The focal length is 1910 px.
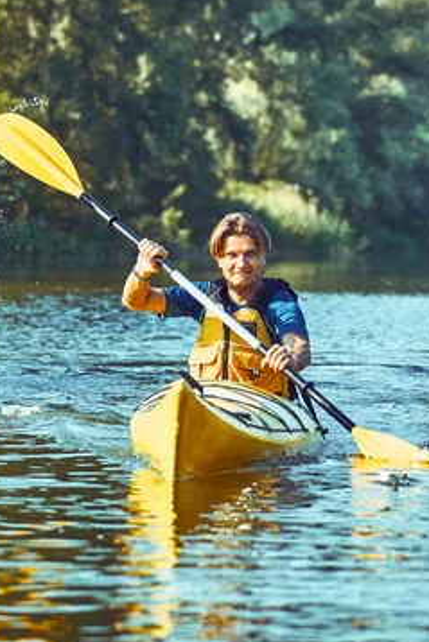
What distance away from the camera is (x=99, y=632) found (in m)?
5.68

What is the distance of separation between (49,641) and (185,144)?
3706cm

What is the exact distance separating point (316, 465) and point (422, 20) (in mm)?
54592

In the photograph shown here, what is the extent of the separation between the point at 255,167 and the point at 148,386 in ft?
119

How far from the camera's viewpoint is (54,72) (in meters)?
38.1

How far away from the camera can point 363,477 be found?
370 inches

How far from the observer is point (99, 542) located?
723 cm

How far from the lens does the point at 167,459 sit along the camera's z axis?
8961mm

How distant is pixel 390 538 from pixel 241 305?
2.84 metres

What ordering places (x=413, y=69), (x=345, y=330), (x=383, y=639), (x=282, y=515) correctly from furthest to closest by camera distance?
(x=413, y=69)
(x=345, y=330)
(x=282, y=515)
(x=383, y=639)

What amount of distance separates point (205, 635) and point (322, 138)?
1770 inches

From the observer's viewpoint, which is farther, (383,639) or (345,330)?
(345,330)

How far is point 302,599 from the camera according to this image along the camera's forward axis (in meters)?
6.23

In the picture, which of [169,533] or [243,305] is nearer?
[169,533]

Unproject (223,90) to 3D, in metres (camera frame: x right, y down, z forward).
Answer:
(0.23, -5.87, 48.53)

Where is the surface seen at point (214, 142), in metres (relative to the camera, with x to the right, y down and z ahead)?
(0.00, -4.52, 48.23)

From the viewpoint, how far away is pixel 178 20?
138 feet

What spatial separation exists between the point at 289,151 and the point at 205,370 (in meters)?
39.8

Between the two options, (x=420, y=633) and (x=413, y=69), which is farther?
(x=413, y=69)

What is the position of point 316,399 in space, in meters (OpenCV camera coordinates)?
(0.53, 0.41, 9.99)

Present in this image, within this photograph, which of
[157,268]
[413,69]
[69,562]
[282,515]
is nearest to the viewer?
[69,562]

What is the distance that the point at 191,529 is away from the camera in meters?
7.64

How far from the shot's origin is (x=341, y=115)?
172 ft
